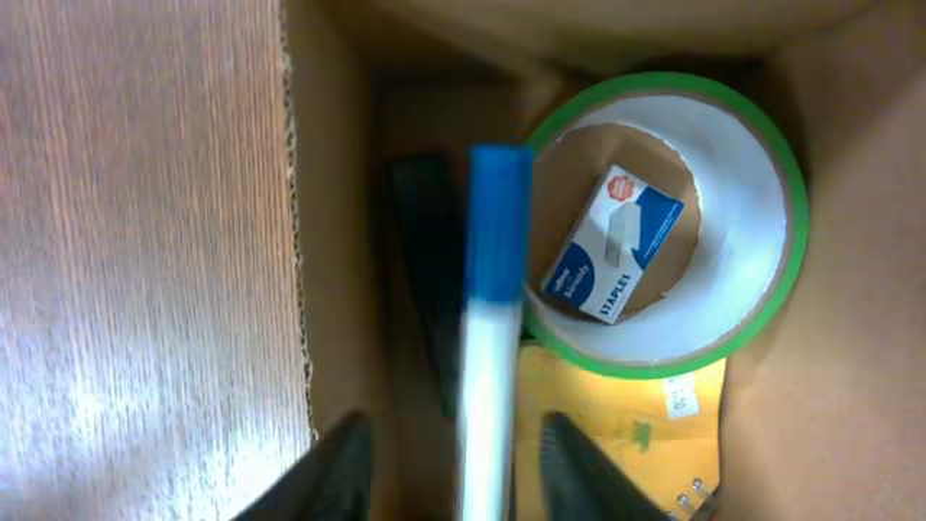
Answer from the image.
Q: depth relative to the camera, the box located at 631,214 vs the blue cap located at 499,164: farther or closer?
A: farther
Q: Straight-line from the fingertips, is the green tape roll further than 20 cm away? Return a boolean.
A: false
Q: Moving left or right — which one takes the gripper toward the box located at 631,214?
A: right
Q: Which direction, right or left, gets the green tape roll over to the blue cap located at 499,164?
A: left
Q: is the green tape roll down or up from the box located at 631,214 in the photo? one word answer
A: up
